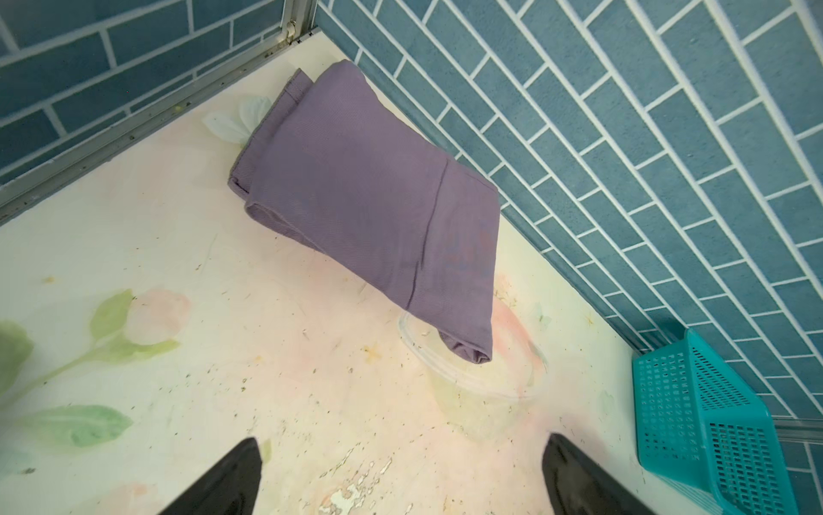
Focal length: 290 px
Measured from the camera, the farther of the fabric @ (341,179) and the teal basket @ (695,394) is the teal basket.
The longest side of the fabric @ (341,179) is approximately 13.1 in.
